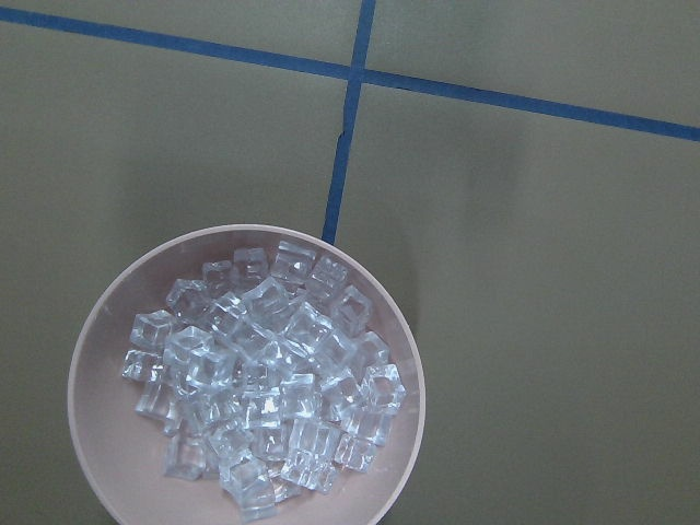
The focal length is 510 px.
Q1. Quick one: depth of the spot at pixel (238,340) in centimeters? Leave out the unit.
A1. 32.9

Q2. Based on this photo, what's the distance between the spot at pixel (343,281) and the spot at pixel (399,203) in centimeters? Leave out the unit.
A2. 9.2

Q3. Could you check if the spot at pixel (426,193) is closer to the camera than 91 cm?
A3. yes

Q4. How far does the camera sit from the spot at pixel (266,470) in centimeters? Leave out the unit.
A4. 33.6

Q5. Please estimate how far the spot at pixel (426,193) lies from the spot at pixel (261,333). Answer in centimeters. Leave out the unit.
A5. 16.0

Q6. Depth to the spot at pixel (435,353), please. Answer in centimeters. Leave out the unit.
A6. 38.6

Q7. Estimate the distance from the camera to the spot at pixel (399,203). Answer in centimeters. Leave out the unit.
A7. 38.1

